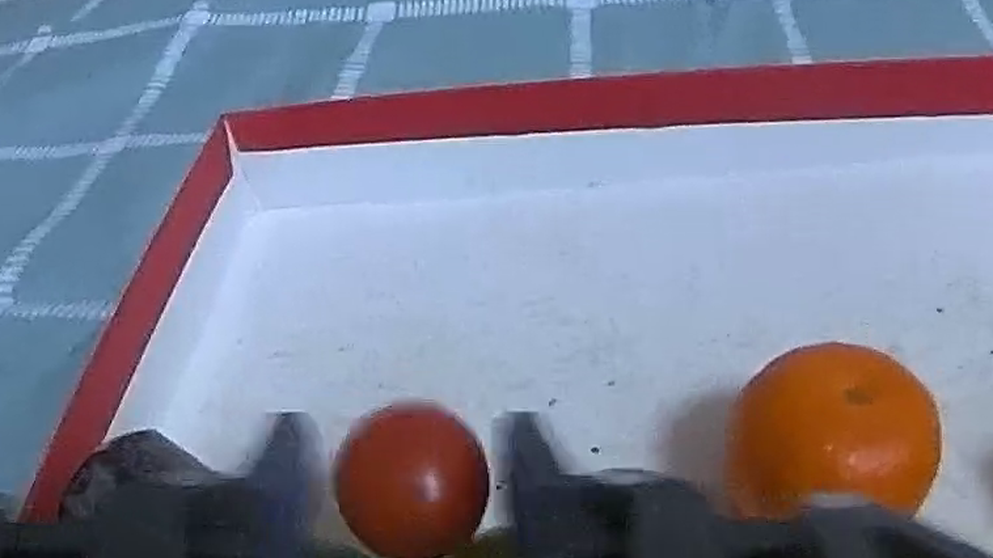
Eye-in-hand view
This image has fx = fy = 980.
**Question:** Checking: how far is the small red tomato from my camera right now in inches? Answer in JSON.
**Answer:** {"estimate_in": 5.5}

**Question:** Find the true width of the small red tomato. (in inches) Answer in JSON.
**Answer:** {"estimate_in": 0.9}

